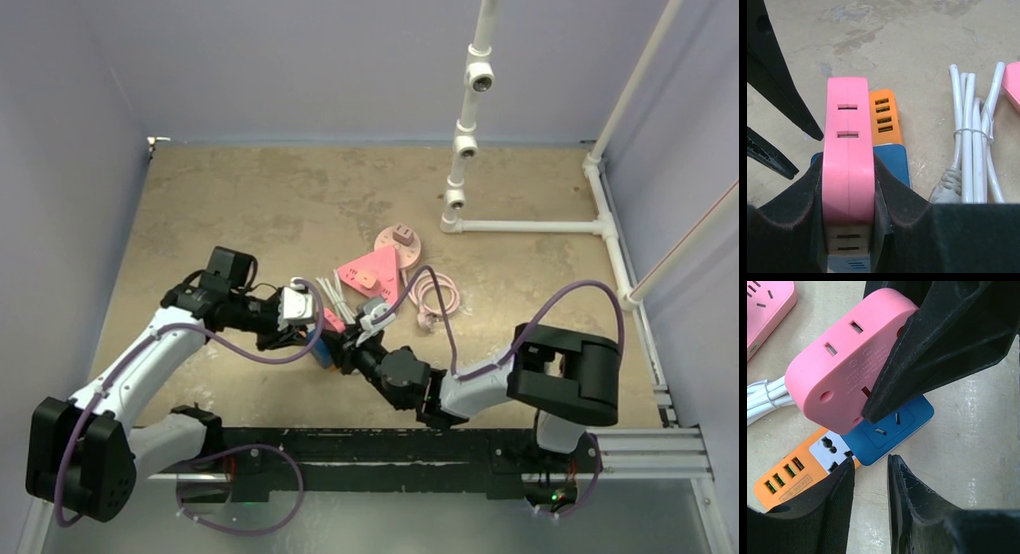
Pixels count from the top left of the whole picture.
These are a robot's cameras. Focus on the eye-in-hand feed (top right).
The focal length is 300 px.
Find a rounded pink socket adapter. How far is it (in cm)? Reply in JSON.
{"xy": [849, 142], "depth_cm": 10.1}
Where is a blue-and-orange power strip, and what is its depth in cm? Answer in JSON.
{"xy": [891, 157], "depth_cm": 17.4}
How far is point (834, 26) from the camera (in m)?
0.428
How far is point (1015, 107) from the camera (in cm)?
25.7
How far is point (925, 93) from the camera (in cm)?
31.0
